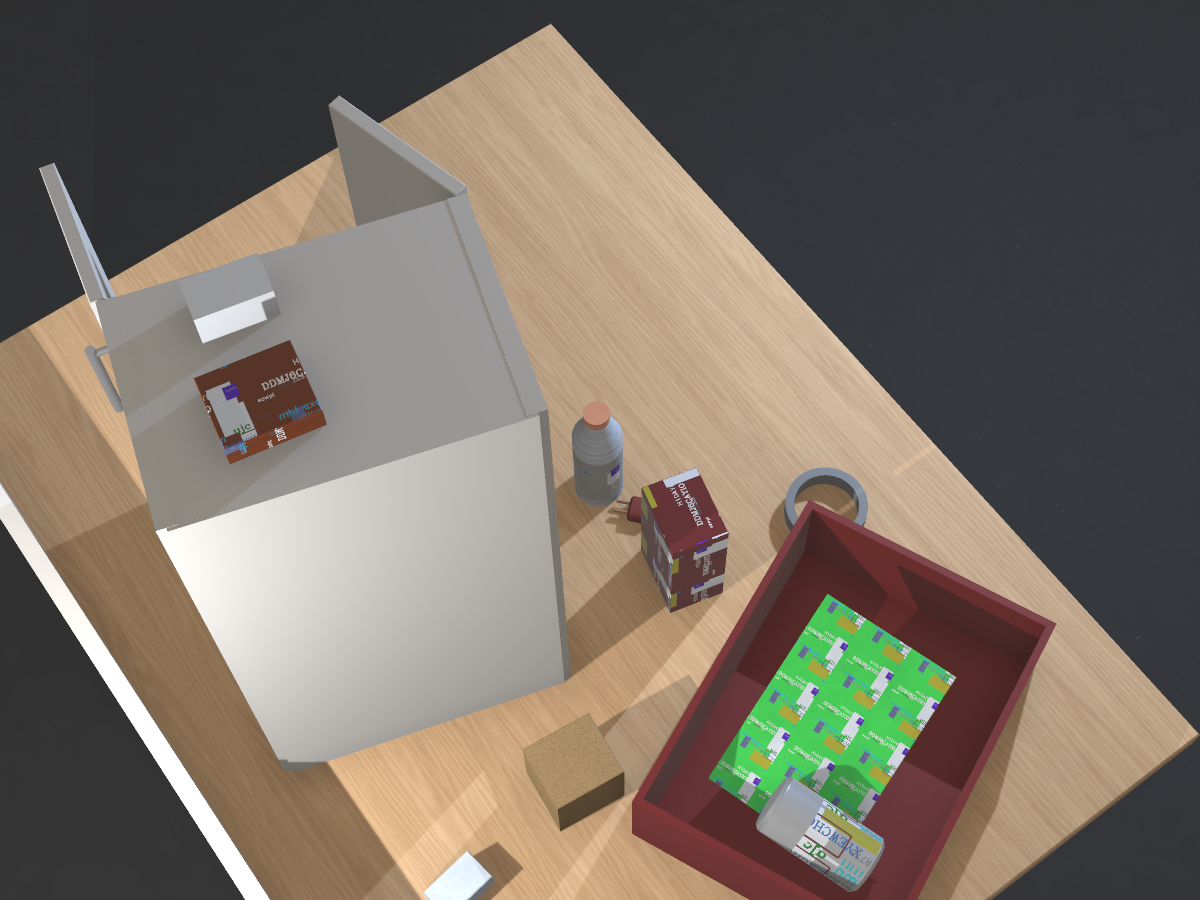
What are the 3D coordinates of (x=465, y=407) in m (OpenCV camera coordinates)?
(-0.112, -0.036, 1.596)

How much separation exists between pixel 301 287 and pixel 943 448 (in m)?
1.77

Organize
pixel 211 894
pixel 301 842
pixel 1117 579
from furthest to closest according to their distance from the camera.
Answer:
pixel 1117 579 → pixel 211 894 → pixel 301 842

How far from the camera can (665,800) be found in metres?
2.10

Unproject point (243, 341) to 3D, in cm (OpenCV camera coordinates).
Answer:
(-30.4, -9.3, 162.8)

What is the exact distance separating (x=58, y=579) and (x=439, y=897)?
541mm

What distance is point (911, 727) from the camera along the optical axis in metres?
2.02

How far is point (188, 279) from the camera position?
5.289 ft

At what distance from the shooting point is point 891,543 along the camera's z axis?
6.914 feet

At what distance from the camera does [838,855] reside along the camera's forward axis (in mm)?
1962

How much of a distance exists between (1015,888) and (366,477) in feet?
5.42

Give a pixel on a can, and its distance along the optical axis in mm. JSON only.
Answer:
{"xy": [820, 834], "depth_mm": 1963}

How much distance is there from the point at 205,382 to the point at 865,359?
1880mm

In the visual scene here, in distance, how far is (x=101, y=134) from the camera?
11.577 ft

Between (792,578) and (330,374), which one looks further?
(792,578)

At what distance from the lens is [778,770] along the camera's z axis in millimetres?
2048

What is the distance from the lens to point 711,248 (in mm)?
2428

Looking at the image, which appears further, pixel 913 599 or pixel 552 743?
pixel 913 599
